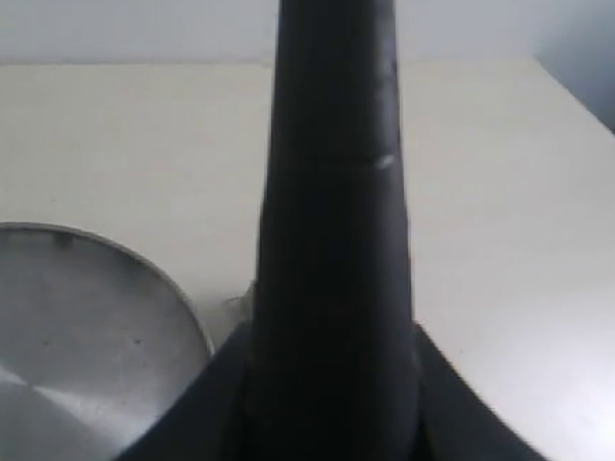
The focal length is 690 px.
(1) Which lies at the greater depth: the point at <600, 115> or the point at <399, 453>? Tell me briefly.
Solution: That would be the point at <600, 115>.
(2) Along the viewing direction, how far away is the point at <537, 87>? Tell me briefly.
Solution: Approximately 36.8 in.
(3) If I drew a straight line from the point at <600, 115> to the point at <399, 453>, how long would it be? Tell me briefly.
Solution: Somewhere around 51.4 in.
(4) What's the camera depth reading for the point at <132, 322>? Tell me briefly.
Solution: Estimated at 17.0 in.
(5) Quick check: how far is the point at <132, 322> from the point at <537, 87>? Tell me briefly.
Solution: Somewhere around 27.8 in.
